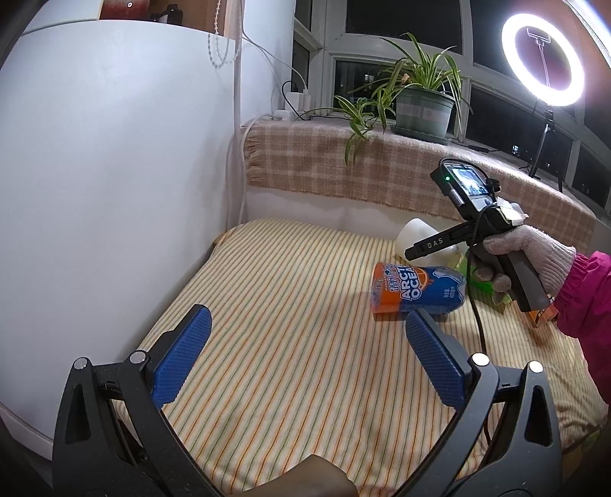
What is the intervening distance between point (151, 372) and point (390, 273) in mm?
245

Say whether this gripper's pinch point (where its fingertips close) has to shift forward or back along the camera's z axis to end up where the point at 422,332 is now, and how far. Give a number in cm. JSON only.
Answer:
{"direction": "back", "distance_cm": 4.4}

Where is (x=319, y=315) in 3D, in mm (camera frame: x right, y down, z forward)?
(16, 89, 275)

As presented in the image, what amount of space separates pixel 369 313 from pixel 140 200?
1.085 feet

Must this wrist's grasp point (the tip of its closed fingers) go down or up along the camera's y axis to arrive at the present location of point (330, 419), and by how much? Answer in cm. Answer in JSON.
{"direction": "down", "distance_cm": 12.4}

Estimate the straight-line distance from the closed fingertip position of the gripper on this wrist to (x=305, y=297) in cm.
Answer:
17.3

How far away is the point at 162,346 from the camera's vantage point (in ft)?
0.228

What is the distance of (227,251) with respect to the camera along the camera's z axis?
14.87 inches

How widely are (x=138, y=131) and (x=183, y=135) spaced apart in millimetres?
86

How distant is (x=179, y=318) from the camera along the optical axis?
0.254 meters

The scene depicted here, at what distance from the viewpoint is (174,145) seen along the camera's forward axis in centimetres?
28.5

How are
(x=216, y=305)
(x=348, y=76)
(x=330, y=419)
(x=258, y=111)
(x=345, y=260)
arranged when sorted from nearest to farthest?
1. (x=330, y=419)
2. (x=216, y=305)
3. (x=345, y=260)
4. (x=258, y=111)
5. (x=348, y=76)

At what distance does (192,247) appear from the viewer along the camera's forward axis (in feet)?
1.247

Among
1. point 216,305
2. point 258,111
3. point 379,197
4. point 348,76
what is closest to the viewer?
point 216,305

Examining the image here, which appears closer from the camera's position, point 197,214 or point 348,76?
point 197,214

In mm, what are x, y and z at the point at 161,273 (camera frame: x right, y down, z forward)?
(-223, 49, 311)

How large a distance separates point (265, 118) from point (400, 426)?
1.865 ft

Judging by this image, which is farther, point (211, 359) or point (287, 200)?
point (287, 200)

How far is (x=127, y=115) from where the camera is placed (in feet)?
0.615

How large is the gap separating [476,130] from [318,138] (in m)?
0.975

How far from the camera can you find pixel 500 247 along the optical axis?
0.172m

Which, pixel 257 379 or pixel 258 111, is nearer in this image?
pixel 257 379

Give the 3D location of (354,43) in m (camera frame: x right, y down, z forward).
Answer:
(0.218, -0.899, 0.770)

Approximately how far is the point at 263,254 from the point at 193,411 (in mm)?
262

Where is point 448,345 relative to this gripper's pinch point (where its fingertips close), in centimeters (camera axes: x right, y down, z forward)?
(5.4, 0.4, -5.9)

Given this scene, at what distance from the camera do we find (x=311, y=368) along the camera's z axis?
0.700 feet

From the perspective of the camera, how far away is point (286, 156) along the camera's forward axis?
0.423 m
